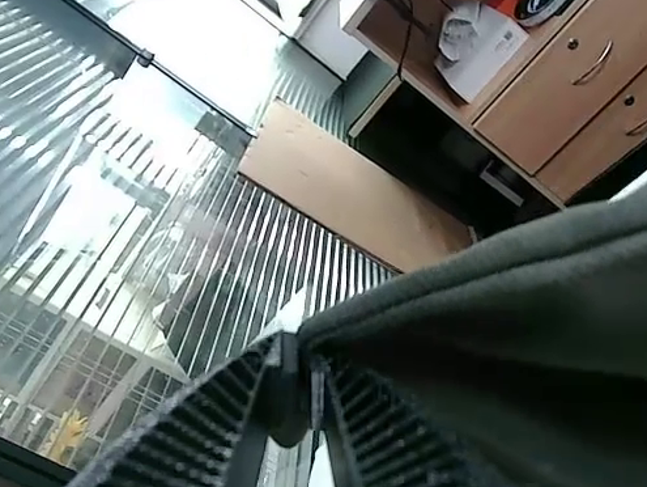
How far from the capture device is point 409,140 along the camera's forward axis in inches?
91.34

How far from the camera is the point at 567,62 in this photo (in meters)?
1.545

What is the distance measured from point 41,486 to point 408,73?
4.861 ft

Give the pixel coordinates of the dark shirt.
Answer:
(566, 330)

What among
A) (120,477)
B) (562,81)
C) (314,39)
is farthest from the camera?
(314,39)

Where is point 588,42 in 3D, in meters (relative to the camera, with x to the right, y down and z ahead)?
(0.673, -0.509, 1.506)

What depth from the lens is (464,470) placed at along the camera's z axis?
0.284ft

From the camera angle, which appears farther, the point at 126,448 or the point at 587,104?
the point at 587,104

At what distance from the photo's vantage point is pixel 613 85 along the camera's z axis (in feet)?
5.086

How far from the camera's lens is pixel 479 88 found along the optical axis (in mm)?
1799

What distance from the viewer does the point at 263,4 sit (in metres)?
2.921

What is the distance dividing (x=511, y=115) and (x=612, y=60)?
27.8 cm

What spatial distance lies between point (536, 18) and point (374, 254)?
791mm

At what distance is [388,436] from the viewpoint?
0.095 metres

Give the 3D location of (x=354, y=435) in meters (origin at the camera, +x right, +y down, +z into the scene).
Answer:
(0.005, 0.032, 0.097)

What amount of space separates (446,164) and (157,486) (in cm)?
234.0

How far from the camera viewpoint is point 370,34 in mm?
1771
